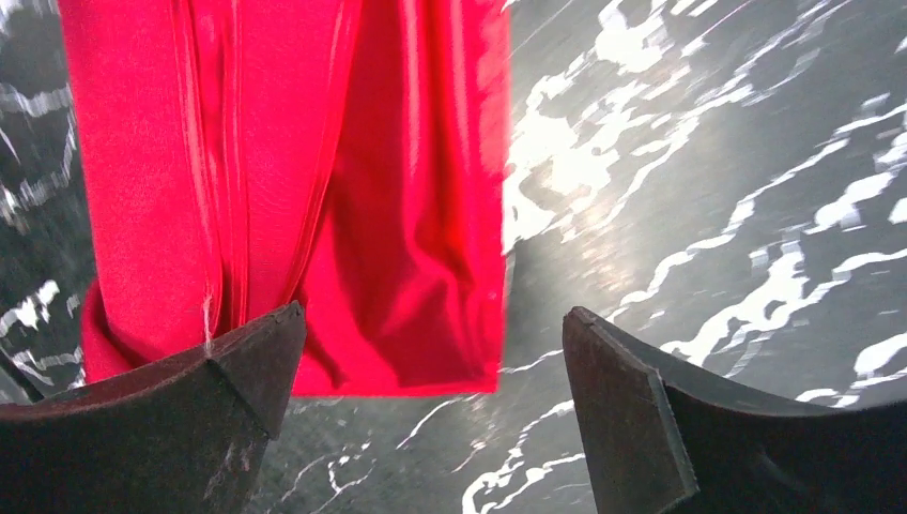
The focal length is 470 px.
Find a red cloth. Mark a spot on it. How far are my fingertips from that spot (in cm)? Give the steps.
Where the fingertips would meet: pixel (429, 316), depth ≈ 14.9 cm
Red cloth: pixel (294, 123), depth ≈ 19.9 cm
Forward = object depth - fingertip depth = 19.9 - 14.9 = 5.0 cm
Right of the fingertips ≈ -6.1 cm
Down from the fingertips ≈ -7.7 cm
Total distance = √(forward² + right² + down²) = √(5.0² + (-6.1)² + (-7.7)²) = 11.0 cm
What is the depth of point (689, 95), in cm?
19.1
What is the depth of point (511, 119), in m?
0.196
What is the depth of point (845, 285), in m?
0.202
